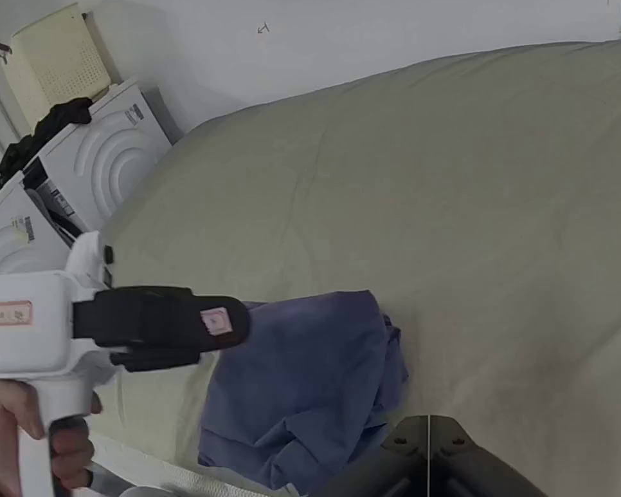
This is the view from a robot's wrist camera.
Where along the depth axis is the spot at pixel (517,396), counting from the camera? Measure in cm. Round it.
25
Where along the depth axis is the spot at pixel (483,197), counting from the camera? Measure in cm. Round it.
43
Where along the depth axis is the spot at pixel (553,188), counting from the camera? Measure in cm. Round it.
39
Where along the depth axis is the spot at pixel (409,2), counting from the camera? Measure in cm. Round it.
95
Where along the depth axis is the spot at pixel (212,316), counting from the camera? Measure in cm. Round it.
24
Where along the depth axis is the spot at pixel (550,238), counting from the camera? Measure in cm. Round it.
34
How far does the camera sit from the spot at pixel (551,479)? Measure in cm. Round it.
19
